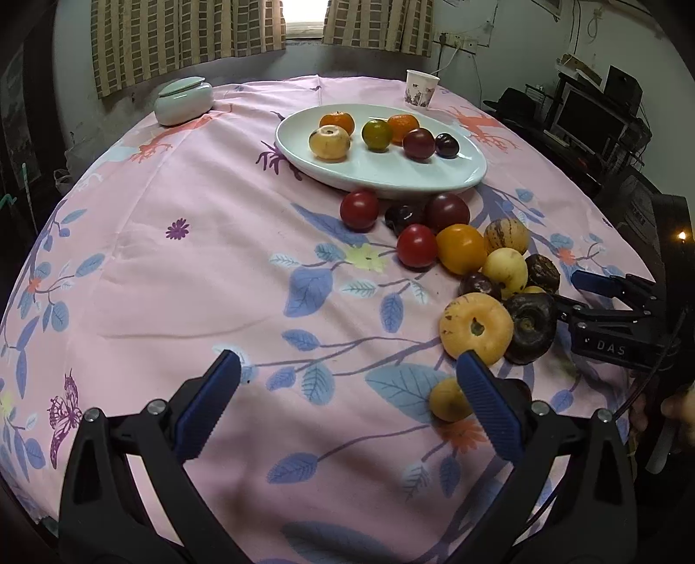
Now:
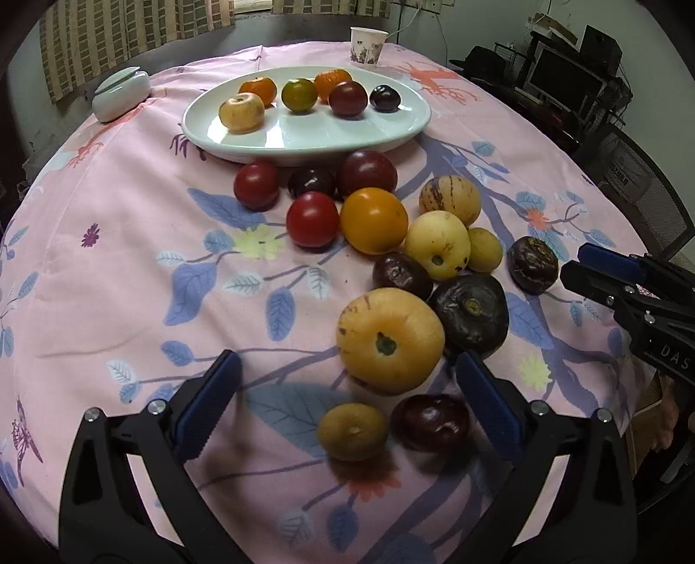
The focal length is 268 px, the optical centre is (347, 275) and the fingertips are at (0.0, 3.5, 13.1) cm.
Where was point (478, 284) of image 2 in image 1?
[535, 302]
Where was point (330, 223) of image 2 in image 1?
[431, 249]
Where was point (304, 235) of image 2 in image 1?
[413, 257]
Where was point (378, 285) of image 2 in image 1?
[466, 294]
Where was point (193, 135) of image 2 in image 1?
[294, 156]
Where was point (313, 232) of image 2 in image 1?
[420, 255]
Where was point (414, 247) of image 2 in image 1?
[488, 273]
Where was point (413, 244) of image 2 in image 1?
[489, 268]
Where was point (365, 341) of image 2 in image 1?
[464, 324]
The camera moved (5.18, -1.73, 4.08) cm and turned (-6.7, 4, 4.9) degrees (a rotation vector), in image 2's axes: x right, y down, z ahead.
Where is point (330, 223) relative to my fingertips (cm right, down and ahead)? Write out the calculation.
Same point in image 1: (431, 249)
Lens distortion: small
Without the rotation = (431, 249) rotated by (6.7, -4, -4.9) degrees = (408, 211)
Disparity in x = 408 − 330 = 78 px
Pixels from centre = 408 − 347 = 61 px
Depth = (focal length × move right − pixels from centre × move ahead) / disparity = (268 × 5.18 − 61 × 4.08) / 78 = (1388.24 − 248.88) / 78 = 1139.36 / 78 = 14.6 cm
Right of the camera = (x − centre x) × depth / focal length = (330 − 347) × 14.6 / 268 = -0.9 cm
Down from the camera = (y − centre y) × depth / focal length = (223 − 275) × 14.6 / 268 = -2.8 cm
From the fingertips = (right, down, depth) − fingertips = (-0.9, -2.8, 14.6) − (0.0, 3.5, 13.1) = (-0.9, -6.3, 1.5) cm
Would closing now pinch that exact spot? no
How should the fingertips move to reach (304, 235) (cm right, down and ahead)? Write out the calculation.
Same point in image 1: (413, 257)
Lens distortion: small
Without the rotation = (413, 257) rotated by (6.7, -4, -4.9) degrees = (391, 221)
Disparity in x = 391 − 304 = 87 px
Pixels from centre = 391 − 347 = 44 px
Depth = (focal length × move right − pixels from centre × move ahead) / disparity = (268 × 5.18 − 44 × 4.08) / 87 = (1388.24 − 179.52) / 87 = 1208.72 / 87 = 13.9 cm
Right of the camera = (x − centre x) × depth / focal length = (304 − 347) × 13.9 / 268 = -2.2 cm
Down from the camera = (y − centre y) × depth / focal length = (235 − 275) × 13.9 / 268 = -2.1 cm
From the fingertips = (right, down, depth) − fingertips = (-2.2, -2.1, 13.9) − (0.0, 3.5, 13.1) = (-2.2, -5.6, 0.8) cm
Would closing now pinch that exact spot? no
